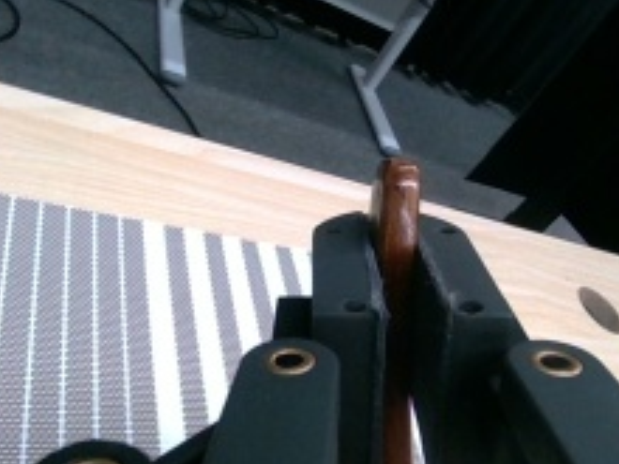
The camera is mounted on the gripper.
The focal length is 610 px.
point (139, 71) z distance from camera (m): 1.64
depth at the handle located at (400, 223) (m): 0.09
real distance point (541, 223) to the handle located at (400, 223) (m): 1.87
camera range to point (29, 71) (m): 1.42
point (294, 254) distance to camera (m): 0.37
est. distance point (294, 254) to point (139, 71) (m): 1.41
